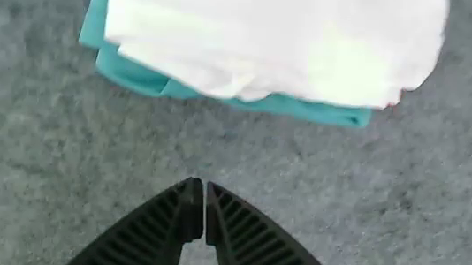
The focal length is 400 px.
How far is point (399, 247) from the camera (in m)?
0.289
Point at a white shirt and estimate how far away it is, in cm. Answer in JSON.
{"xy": [285, 3], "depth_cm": 16.9}
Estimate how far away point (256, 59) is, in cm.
17.4
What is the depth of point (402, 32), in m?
0.168
